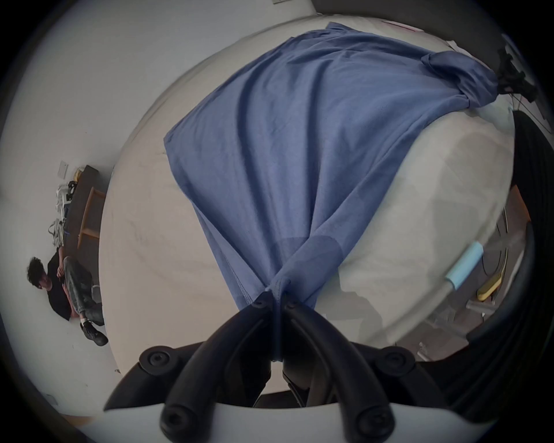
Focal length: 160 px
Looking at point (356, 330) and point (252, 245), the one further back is point (252, 245).
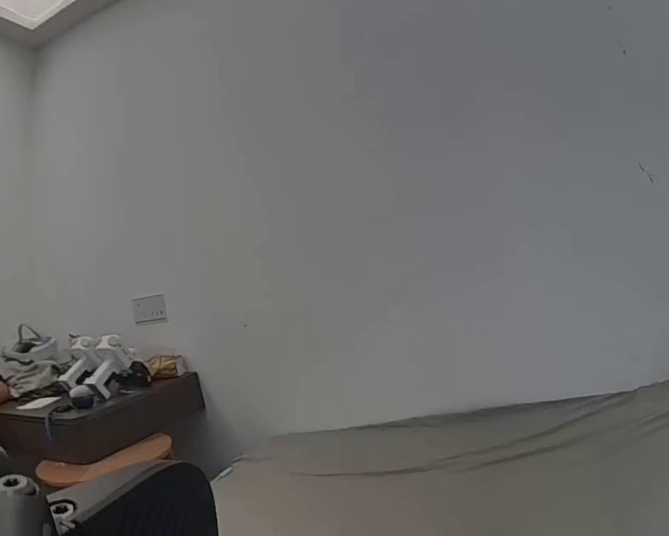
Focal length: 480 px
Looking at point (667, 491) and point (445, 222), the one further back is point (445, 222).
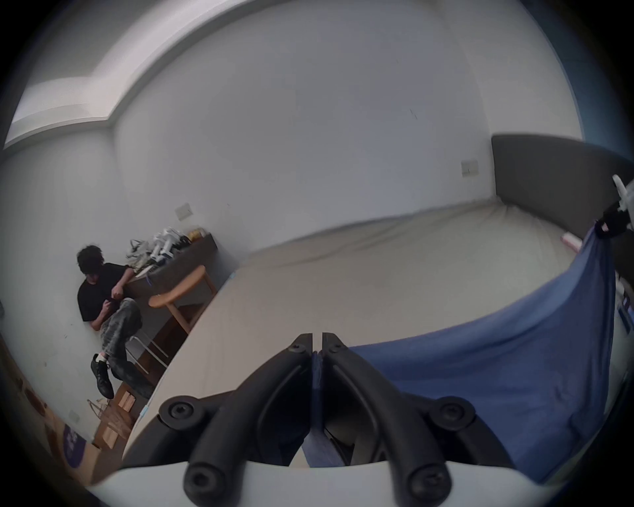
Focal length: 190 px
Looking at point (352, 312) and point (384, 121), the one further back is point (384, 121).
